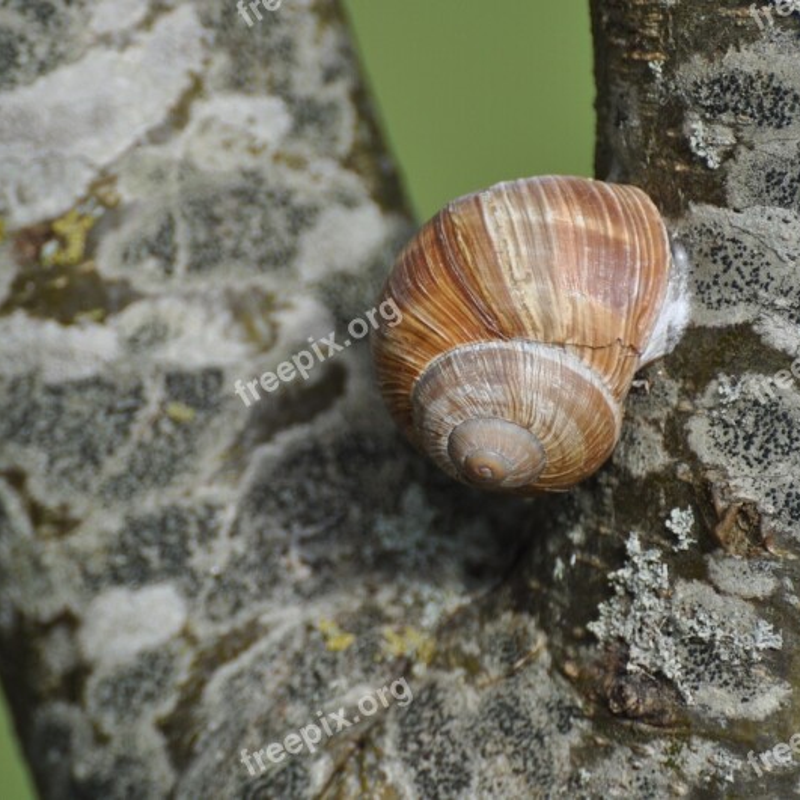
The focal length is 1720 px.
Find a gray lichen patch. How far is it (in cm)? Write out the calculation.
Position in the image: (692, 638)
Endpoints: (612, 577), (779, 704)
Span in the image = sqrt((779 - 612)^2 + (704 - 577)^2) = 210 px
Actual span: about 2.5 cm
Distance = focal length * actual span / span in the image = 1720 * 2.5 / 210 = 20.5 cm
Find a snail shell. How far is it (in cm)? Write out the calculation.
Position in the image: (526, 327)
Endpoints: (436, 463), (625, 186)
Span in the image = sqrt((625 - 436)^2 + (463 - 186)^2) = 335 px
Actual span: about 4.0 cm
Distance = focal length * actual span / span in the image = 1720 * 4.0 / 335 = 20.5 cm
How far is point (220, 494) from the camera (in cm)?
23.4
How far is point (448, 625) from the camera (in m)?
0.23
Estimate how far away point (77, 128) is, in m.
0.22
